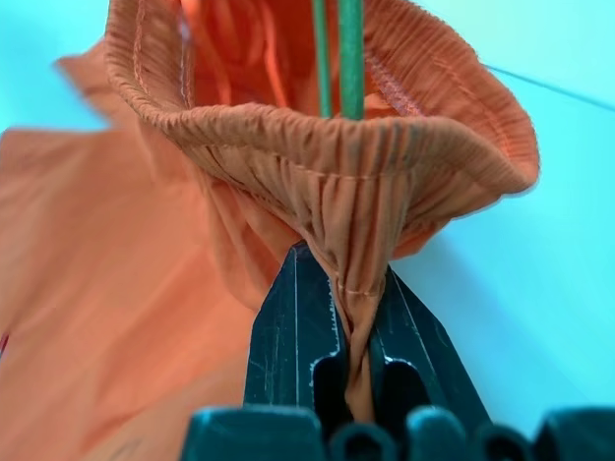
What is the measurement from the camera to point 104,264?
205 millimetres

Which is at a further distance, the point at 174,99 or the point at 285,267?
the point at 174,99

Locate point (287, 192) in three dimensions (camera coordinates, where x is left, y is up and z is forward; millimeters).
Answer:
(3, 7, 67)

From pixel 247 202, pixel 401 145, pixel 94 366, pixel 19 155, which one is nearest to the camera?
pixel 401 145

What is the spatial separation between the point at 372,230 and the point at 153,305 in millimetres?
156

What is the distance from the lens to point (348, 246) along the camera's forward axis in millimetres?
63

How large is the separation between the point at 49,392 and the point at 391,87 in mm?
194

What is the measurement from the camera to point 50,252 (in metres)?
0.206

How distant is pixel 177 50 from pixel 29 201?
15.8 centimetres

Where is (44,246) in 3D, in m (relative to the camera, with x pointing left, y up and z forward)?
(0.140, -0.008, 0.206)

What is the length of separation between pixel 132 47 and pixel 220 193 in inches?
1.92

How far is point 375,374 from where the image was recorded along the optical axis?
62 millimetres

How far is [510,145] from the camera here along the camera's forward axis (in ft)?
0.320

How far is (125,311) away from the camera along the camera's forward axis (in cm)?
18.9

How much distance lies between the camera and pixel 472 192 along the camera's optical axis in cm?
7.0

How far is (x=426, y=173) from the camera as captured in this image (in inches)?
2.41

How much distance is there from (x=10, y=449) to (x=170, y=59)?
0.182 meters

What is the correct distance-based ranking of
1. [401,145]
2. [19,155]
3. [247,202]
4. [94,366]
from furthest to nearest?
[19,155], [94,366], [247,202], [401,145]

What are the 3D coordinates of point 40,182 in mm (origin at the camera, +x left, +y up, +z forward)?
(155, 28, 224)

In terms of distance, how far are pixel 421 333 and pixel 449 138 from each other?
0.031m

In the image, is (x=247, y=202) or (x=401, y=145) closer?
(x=401, y=145)

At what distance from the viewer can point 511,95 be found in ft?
0.336

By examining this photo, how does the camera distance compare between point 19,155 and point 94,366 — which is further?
point 19,155
